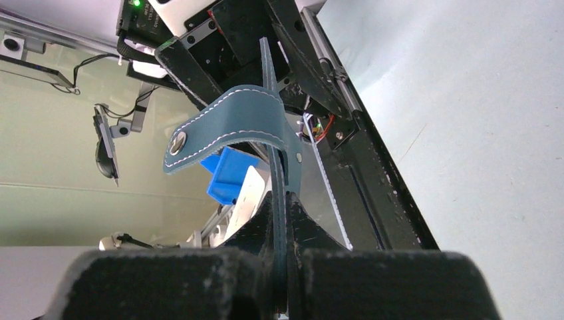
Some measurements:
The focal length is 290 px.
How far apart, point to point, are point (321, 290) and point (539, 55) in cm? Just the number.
41.4

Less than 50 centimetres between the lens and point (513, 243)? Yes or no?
Yes.

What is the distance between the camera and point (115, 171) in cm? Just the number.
68.4

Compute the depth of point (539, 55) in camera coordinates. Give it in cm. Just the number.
31.1

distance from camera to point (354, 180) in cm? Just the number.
50.2

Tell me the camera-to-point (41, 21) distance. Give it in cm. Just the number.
62.9

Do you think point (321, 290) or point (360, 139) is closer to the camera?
point (321, 290)

